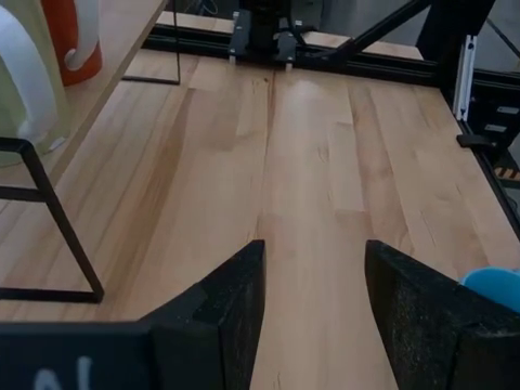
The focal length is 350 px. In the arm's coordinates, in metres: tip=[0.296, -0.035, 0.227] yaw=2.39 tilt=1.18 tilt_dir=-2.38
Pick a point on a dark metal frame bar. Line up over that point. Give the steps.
Dark metal frame bar: pixel (42, 194)
Spot straight below the gripper: below the image
Error right in the image ≈ -0.160 m
Error up in the image ≈ 0.100 m
Image right, in the arm's axes = (cos(yaw), sin(yaw)) = (cos(2.39), sin(2.39)) = (-0.731, 0.683)
Image up, in the arm's axes = (-sin(yaw), cos(yaw)) = (-0.683, -0.731)
Move = error right × image right + error up × image up = -0.160 × (-0.731, 0.683) + 0.100 × (-0.683, -0.731) = (0.049, -0.182) m
New position = tip + move = (0.296, -0.035) + (0.049, -0.182) = (0.345, -0.217) m
Distance to move = √(0.049² + (-0.182)²) = 0.188 m
Lined up before the move (within 0.02 m)? 0.188 ≥ 0.02, so no
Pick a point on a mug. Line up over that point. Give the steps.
Mug: pixel (68, 47)
Spot straight below the gripper: below the image
Error right in the image ≈ -0.177 m
Error up in the image ≈ 0.206 m
Image right, in the arm's axes = (cos(yaw), sin(yaw)) = (cos(2.39), sin(2.39)) = (-0.731, 0.683)
Image up, in the arm's axes = (-sin(yaw), cos(yaw)) = (-0.683, -0.731)
Move = error right × image right + error up × image up = -0.177 × (-0.731, 0.683) + 0.206 × (-0.683, -0.731) = (-0.011, -0.271) m
New position = tip + move = (0.296, -0.035) + (-0.011, -0.271) = (0.285, -0.306) m
Distance to move = √((-0.011)² + (-0.271)²) = 0.271 m
Lined up before the move (within 0.02 m)? 0.271 ≥ 0.02, so no
